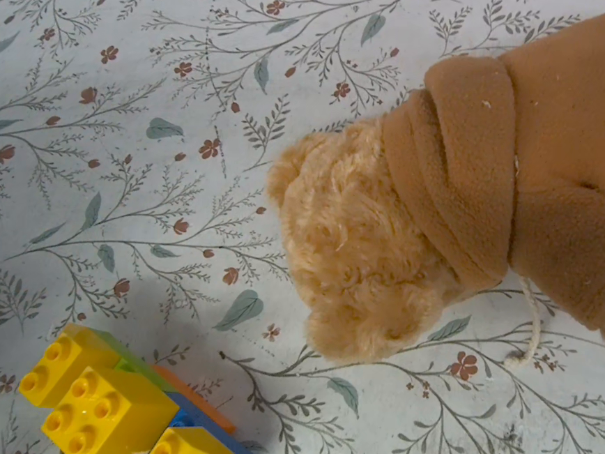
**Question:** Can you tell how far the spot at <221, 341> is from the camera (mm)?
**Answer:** The spot at <221, 341> sits about 330 mm away.

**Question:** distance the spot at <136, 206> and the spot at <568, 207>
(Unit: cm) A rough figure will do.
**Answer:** About 31 cm, straight-line.

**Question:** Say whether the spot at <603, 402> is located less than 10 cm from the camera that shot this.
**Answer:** no

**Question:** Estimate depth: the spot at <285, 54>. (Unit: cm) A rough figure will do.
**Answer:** I'd estimate 41 cm.

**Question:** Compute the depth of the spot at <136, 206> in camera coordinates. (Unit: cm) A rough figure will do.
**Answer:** 39 cm, roughly.

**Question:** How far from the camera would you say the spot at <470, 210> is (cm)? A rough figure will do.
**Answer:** The depth is 20 cm.

